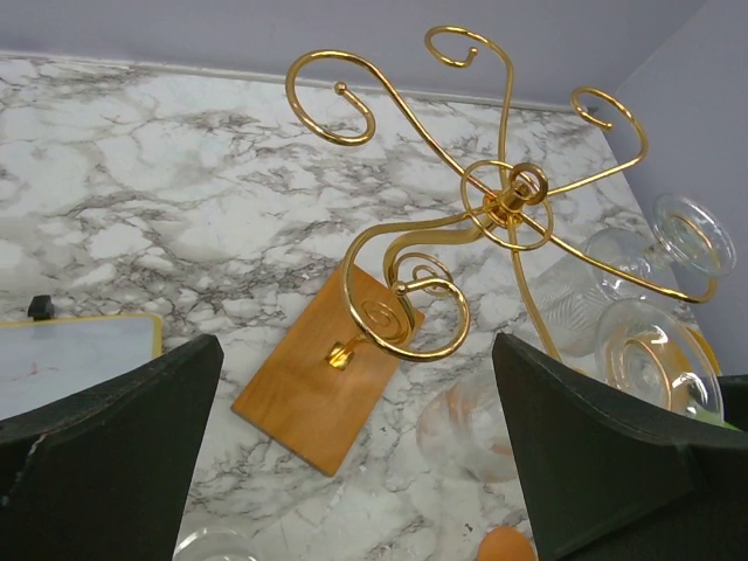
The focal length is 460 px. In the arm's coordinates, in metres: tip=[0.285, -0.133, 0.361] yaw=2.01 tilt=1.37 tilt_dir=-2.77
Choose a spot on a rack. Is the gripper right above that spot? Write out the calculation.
Rack: at (503, 210)
Going straight down, the gripper lands at: (247, 465)
Gap right in the picture ≈ 0.085 m
Gap up in the picture ≈ 0.094 m
Picture right, in the arm's axes = (cos(yaw), sin(yaw)) = (cos(2.01), sin(2.01)) = (-0.425, 0.905)
Picture up, in the arm's axes = (-sin(yaw), cos(yaw)) = (-0.905, -0.425)
Move = gap right × picture right + gap up × picture up = 0.085 × (-0.425, 0.905) + 0.094 × (-0.905, -0.425) = (-0.121, 0.037) m
New position = tip + move = (0.285, -0.133) + (-0.121, 0.037) = (0.164, -0.096) m
Length of the move = √((-0.121)² + 0.037²) = 0.127 m
Lined up (within 0.02 m)? 0.127 ≥ 0.02, so no
